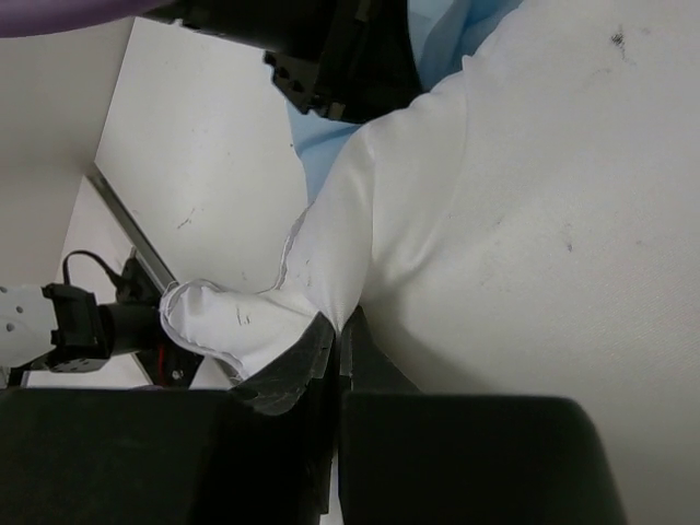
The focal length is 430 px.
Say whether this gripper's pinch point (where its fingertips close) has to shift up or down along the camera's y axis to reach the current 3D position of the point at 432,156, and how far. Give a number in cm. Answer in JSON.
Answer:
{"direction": "up", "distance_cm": 5.0}

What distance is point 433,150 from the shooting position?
5.04 inches

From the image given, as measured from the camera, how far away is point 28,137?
578mm

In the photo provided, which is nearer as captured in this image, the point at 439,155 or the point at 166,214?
the point at 439,155

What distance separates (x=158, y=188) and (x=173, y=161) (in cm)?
4.7

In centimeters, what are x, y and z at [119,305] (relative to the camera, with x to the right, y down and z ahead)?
(-27.4, 5.3, 48.6)

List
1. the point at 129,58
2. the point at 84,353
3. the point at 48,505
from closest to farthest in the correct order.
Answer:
1. the point at 48,505
2. the point at 84,353
3. the point at 129,58

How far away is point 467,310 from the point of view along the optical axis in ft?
0.399

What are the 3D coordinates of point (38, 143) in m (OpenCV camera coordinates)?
(-0.446, -0.161, 0.590)

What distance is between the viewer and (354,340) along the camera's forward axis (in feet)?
0.347

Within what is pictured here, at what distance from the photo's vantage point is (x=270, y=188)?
1.356ft

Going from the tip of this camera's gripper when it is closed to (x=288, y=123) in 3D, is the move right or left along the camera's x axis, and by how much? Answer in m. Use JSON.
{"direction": "left", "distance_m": 0.061}

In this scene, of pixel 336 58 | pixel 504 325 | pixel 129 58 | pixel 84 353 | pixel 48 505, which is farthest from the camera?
pixel 129 58

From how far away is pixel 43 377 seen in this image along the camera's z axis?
620 millimetres

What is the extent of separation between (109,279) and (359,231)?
1.961 ft

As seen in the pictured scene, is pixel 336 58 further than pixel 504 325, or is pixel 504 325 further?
pixel 336 58

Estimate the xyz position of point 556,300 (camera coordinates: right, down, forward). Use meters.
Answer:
(0.051, 0.011, 0.111)

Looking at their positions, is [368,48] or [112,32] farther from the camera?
[112,32]

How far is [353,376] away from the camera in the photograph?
84 millimetres

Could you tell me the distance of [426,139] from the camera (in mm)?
129

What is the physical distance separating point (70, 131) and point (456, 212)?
676 mm

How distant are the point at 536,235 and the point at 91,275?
0.701 meters

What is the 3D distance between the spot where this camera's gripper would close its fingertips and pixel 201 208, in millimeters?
384

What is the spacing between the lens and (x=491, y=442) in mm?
31

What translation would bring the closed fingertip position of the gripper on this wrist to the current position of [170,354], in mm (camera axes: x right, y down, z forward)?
(-219, 94, 356)

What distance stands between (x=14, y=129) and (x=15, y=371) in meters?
0.353

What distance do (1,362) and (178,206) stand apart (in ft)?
0.751
